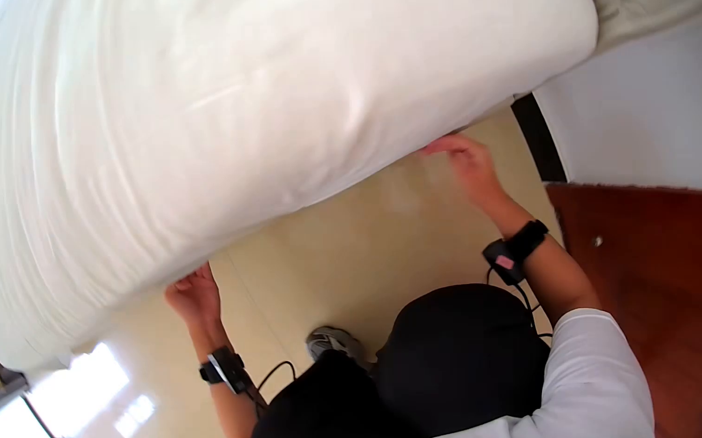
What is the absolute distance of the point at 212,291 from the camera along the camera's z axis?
0.40 m

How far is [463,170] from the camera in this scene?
37.1 cm

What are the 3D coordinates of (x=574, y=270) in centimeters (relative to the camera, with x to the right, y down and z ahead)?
(29.7, 7.7, 29.3)

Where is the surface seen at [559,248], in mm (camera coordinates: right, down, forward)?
(282, 47, 313)

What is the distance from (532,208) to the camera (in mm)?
617

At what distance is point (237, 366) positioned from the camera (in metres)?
0.33

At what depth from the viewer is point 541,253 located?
0.32 m

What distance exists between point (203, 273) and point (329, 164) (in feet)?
1.15

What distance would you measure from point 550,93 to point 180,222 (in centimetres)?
65.1

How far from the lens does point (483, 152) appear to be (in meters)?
0.36

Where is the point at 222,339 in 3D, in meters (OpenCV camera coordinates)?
(-0.197, 0.188, 0.380)

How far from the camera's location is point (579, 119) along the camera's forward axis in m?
0.43

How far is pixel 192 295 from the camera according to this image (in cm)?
37.3

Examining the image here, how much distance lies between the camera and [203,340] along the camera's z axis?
35.7 centimetres

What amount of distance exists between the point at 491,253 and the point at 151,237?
38.6cm

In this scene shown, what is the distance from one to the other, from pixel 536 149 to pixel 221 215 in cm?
68.6
